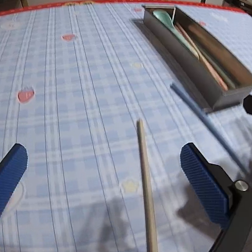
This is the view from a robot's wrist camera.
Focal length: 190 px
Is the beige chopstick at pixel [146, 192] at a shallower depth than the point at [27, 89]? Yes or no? yes
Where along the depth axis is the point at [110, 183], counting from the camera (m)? Depth: 0.184 meters.
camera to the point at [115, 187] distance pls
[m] About 0.182 meters.
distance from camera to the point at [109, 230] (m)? About 0.157 meters from the camera.
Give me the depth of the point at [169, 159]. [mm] The point at [169, 159] sits about 205 millimeters away.
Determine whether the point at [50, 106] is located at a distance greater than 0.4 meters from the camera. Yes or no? no
